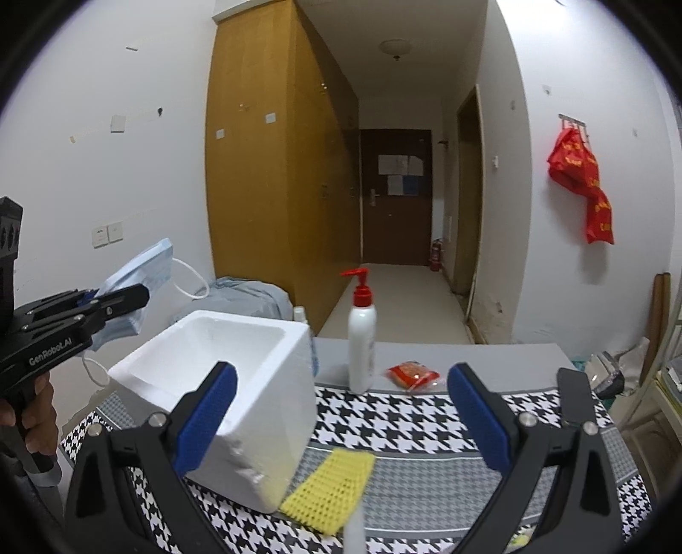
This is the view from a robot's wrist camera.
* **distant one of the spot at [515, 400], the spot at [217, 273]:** The spot at [217, 273].
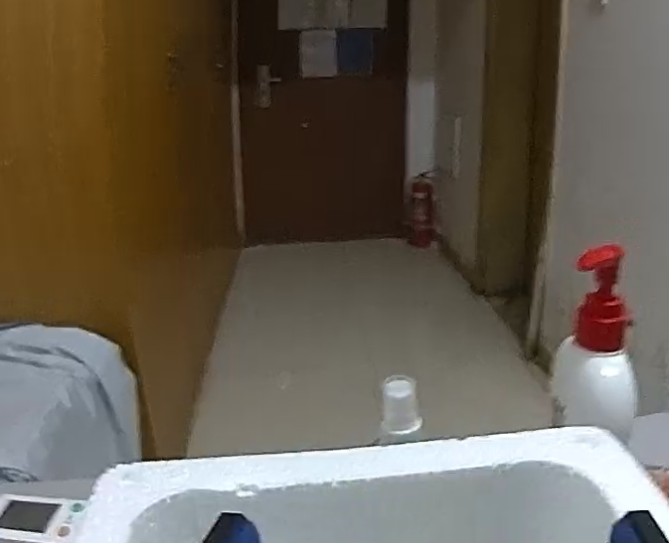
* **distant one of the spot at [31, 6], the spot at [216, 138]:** The spot at [216, 138].
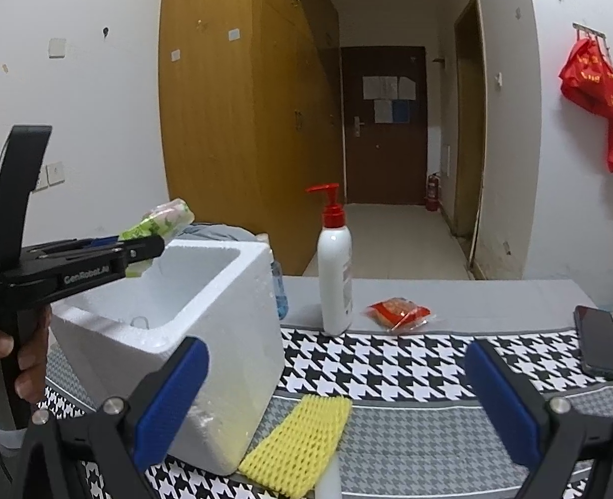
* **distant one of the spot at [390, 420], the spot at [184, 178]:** The spot at [184, 178].
